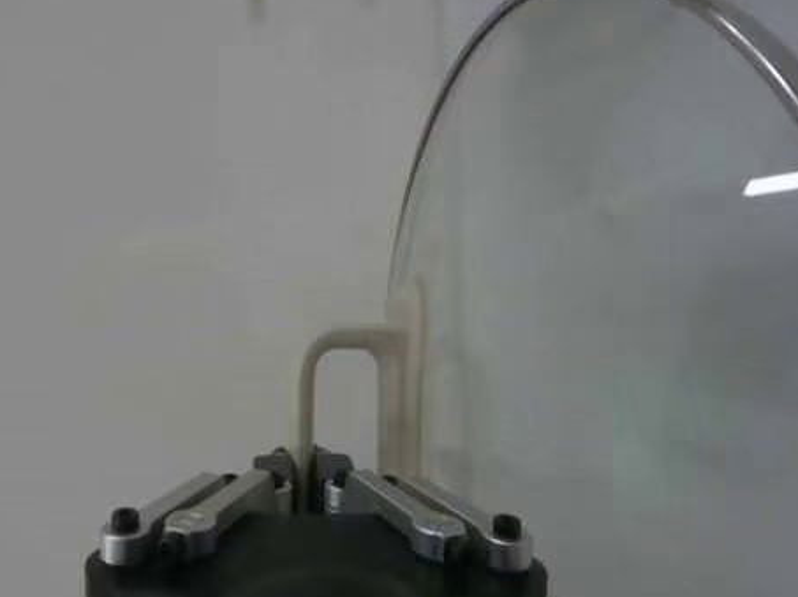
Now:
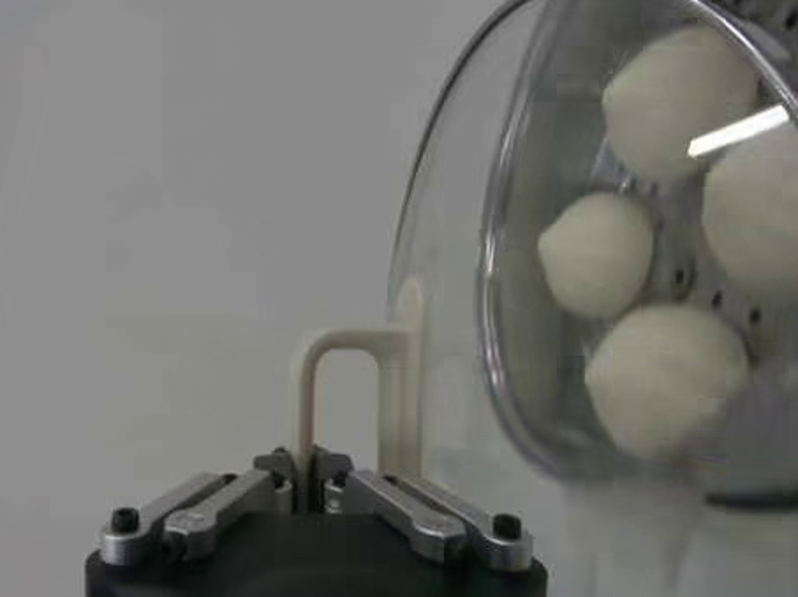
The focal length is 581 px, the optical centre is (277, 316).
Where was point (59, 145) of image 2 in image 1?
out of view
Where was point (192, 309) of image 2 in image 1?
[15, 47]
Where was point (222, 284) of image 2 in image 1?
[38, 15]
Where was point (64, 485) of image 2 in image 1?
out of view
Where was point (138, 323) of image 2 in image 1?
out of view
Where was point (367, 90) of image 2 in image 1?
out of view
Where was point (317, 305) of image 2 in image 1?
[135, 15]
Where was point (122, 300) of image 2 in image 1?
out of view
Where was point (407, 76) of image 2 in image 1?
out of view
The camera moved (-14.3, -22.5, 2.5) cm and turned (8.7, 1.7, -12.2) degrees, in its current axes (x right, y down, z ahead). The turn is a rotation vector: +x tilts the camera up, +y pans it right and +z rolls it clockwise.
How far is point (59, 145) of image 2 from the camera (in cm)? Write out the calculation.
Same point in image 1: out of view, so can't triangulate
Depth by eye ≈ 58.3 cm
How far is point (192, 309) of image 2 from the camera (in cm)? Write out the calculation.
Same point in image 1: (15, 47)
Lens distortion: small
With the camera's turn undone = (15, 47) rotated by (-8.7, -1.7, 12.2) degrees = (62, 97)
Disparity in y = 97 - 309 = -212 px
Pixels from centre = 97 - 316 = -219 px
Depth = (focal length × move down - pixels from centre × move ahead) / disparity = (581 × (-22.5) - (-219) × 2.5) / (-212) = (-13072.5 - (-547.5)) / (-212) = -12525 / (-212) = 59.1 cm
